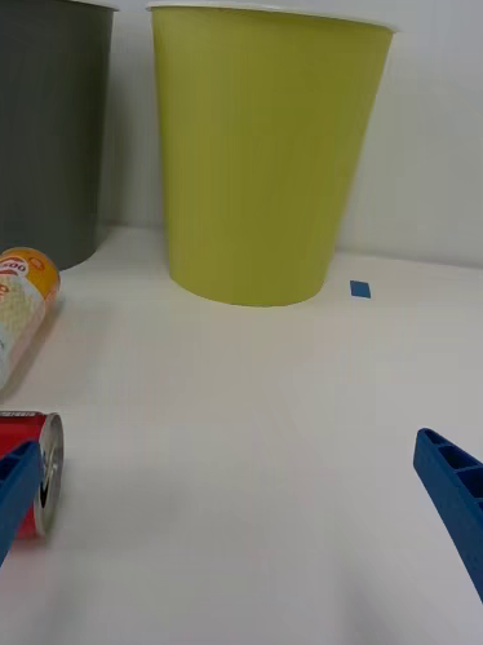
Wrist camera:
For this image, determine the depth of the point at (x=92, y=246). 0.516 m, roughly.
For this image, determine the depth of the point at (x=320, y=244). 0.445 m, roughly.
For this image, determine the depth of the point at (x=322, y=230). 0.434 m, roughly.
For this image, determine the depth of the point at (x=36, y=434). 0.208 m, roughly.
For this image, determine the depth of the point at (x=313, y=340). 0.409 m, roughly.
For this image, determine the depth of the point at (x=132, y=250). 0.538 m, roughly.
